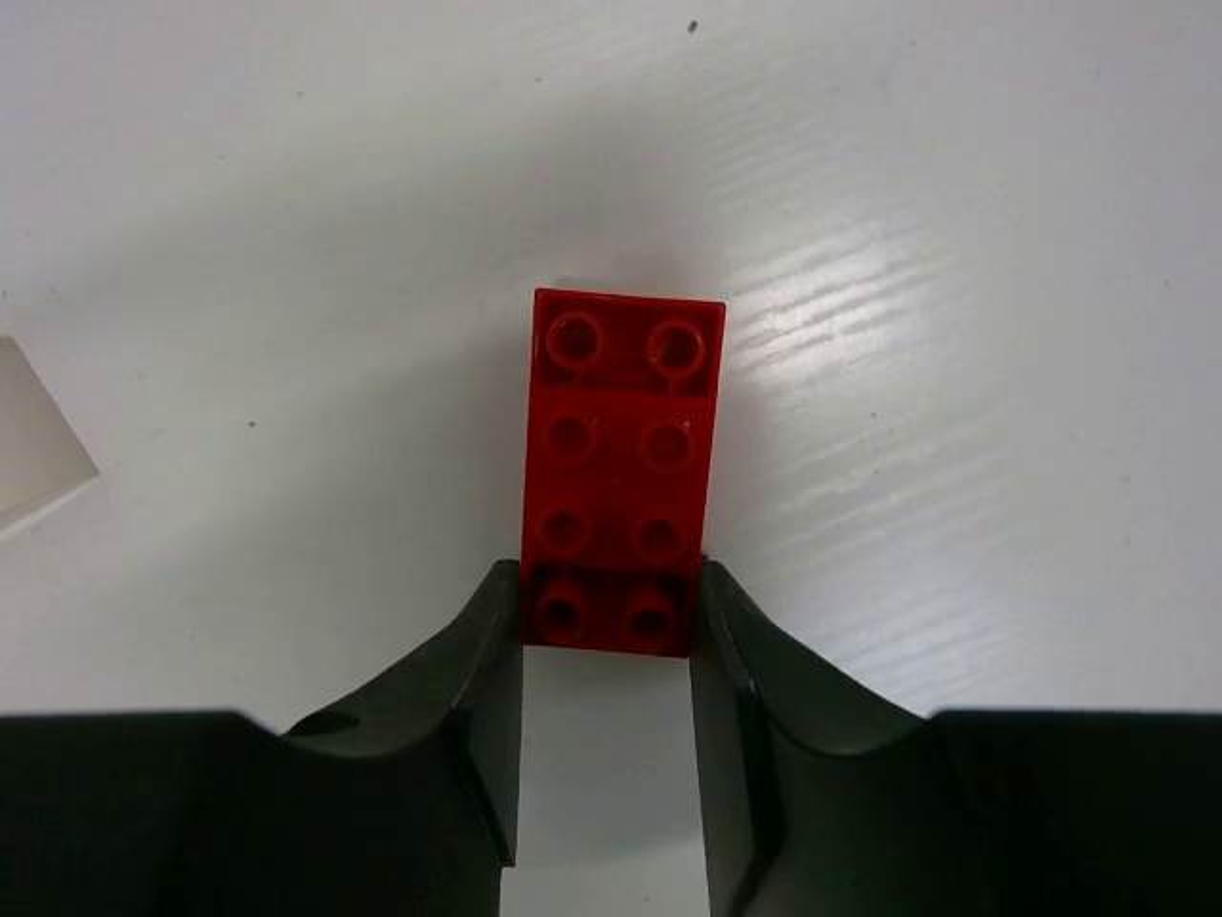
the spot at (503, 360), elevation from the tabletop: 0.000 m
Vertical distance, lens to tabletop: 0.145 m
